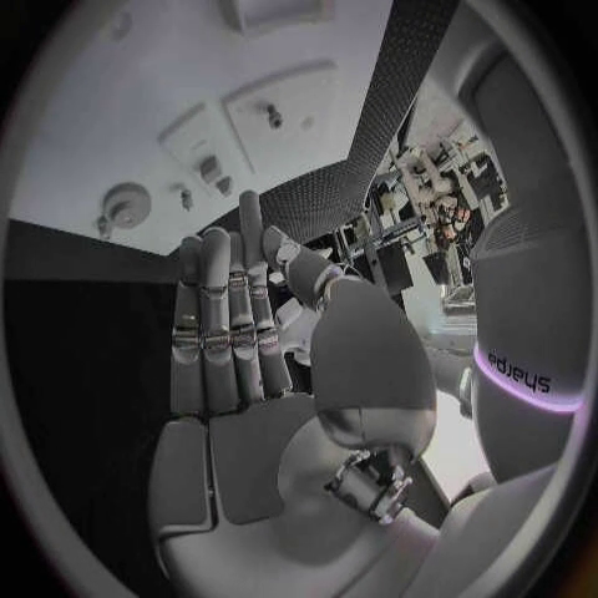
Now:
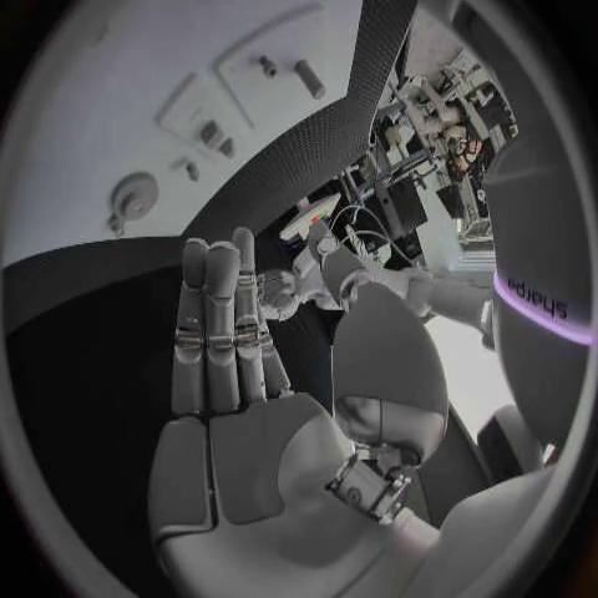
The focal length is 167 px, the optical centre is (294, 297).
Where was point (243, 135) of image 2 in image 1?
[242, 177]
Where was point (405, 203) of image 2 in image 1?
[393, 267]
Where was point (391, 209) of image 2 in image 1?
[379, 271]
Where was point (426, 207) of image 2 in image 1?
[413, 272]
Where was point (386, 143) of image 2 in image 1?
[380, 208]
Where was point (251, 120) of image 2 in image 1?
[251, 163]
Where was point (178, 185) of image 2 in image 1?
[171, 208]
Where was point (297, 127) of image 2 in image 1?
[296, 180]
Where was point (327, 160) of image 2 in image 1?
[321, 216]
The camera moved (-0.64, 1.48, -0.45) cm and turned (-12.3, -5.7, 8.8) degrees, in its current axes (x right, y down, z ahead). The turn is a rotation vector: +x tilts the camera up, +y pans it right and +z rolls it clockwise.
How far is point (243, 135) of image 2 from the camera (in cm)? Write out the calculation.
In image 1: (242, 177)
Lens distortion: too large to triangulate
Depth by eye ≈ 18.3 cm
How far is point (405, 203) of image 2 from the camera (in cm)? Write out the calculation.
In image 1: (393, 267)
Lens distortion: too large to triangulate
Depth by eye ≈ 97.9 cm
